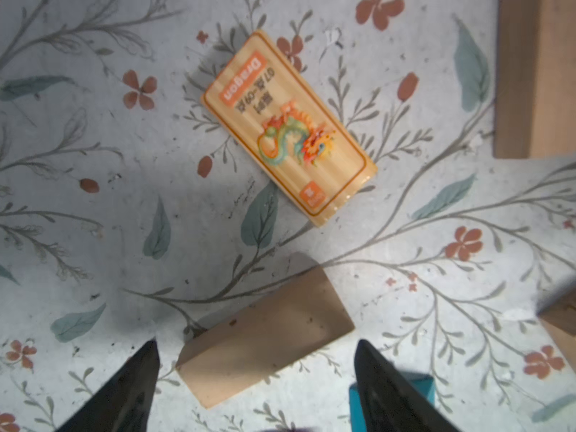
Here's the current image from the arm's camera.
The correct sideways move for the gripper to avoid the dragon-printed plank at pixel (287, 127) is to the left.
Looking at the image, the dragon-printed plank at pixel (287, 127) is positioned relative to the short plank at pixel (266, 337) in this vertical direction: up.
